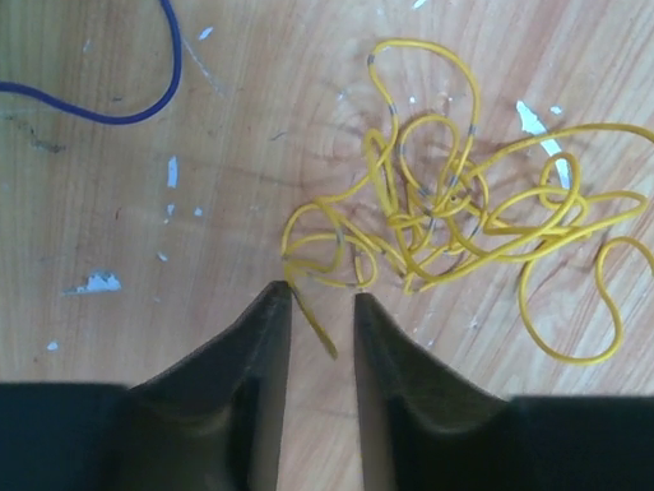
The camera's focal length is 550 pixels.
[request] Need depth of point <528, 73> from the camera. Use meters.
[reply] 0.149
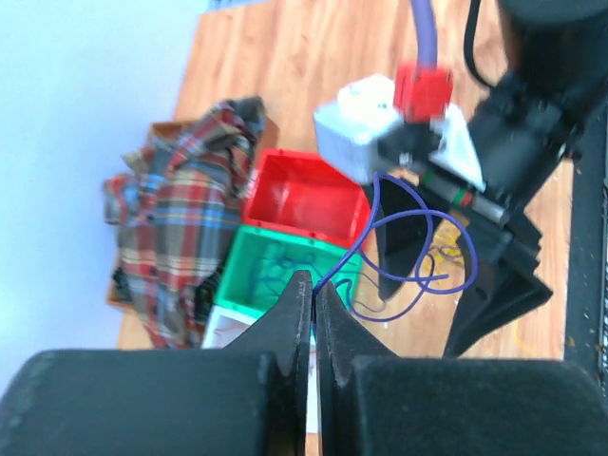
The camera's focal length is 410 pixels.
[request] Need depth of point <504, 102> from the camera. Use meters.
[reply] 0.221
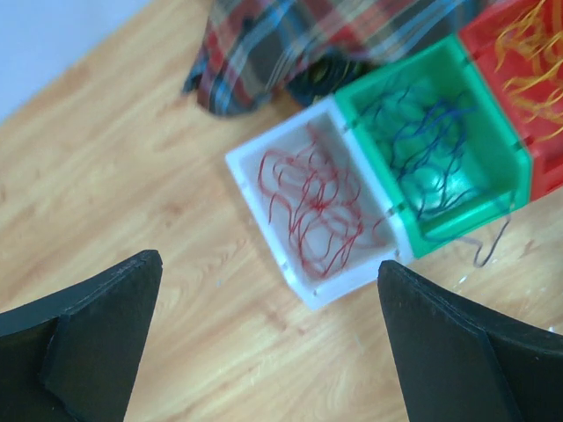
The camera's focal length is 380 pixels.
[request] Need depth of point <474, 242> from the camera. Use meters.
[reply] 0.414
